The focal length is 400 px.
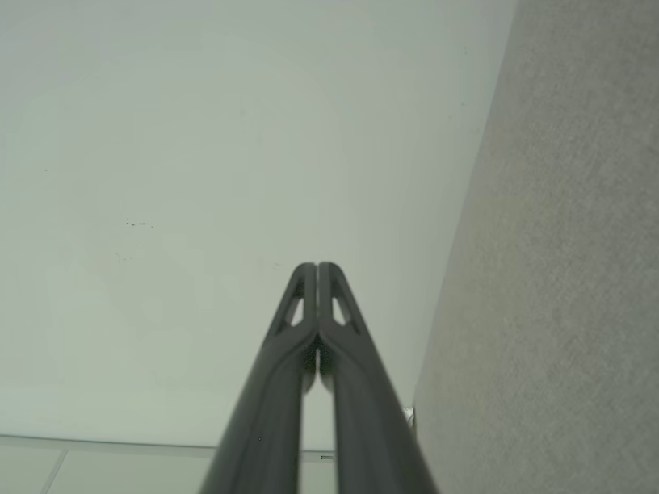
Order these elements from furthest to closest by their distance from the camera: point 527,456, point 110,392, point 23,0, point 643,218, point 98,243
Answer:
point 110,392 → point 98,243 → point 23,0 → point 527,456 → point 643,218

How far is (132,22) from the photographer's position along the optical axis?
50.5cm

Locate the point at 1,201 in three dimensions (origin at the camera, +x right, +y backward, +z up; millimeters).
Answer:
(-539, -612, 75)

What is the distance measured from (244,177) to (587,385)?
1.771 ft

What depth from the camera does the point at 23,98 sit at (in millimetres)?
552

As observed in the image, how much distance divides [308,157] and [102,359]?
0.60 meters

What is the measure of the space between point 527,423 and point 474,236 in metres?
0.16

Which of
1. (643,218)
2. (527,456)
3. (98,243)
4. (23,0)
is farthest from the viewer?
(98,243)

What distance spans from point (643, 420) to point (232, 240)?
61.0 centimetres

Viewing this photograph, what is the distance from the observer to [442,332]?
0.45 metres

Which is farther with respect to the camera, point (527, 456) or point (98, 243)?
point (98, 243)

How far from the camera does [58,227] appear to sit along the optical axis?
63.7cm

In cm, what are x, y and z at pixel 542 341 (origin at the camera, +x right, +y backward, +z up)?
(12.8, -24.0, -5.7)

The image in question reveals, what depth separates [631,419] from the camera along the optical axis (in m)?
0.17

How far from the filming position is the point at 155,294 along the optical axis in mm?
705

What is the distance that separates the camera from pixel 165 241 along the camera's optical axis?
0.67 metres

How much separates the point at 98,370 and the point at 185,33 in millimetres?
689

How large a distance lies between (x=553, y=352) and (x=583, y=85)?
14.6 centimetres

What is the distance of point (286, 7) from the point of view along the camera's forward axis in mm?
502

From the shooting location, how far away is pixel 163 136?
1.931 feet

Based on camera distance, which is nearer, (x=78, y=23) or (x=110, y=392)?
(x=78, y=23)

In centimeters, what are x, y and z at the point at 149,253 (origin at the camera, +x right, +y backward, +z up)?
(-31.2, -66.9, -1.1)

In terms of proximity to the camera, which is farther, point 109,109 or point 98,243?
point 98,243
